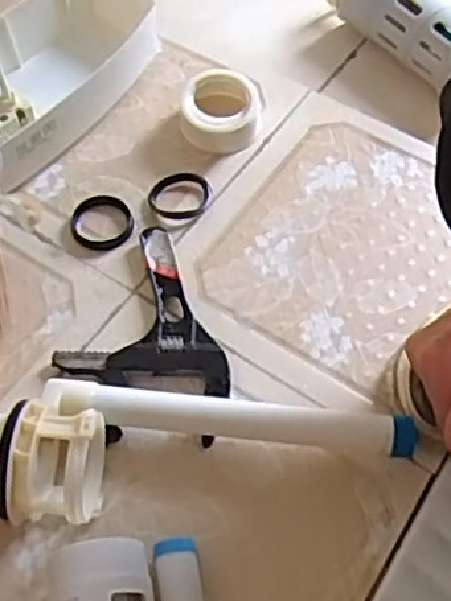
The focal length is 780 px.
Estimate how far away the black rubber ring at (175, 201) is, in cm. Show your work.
Edges: (147, 197), (211, 197)
Actual span ≈ 5.9 cm
Apparent span = 211 - 147 = 64 px
Distance = focal length · actual span / apparent span = 780 · 5.9 / 64 = 71.9 cm
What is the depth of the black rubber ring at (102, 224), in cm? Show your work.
Edges: (69, 224), (135, 224)
Actual span ≈ 5.9 cm
Apparent span = 135 - 69 = 66 px
Distance = focal length · actual span / apparent span = 780 · 5.9 / 66 = 69.7 cm
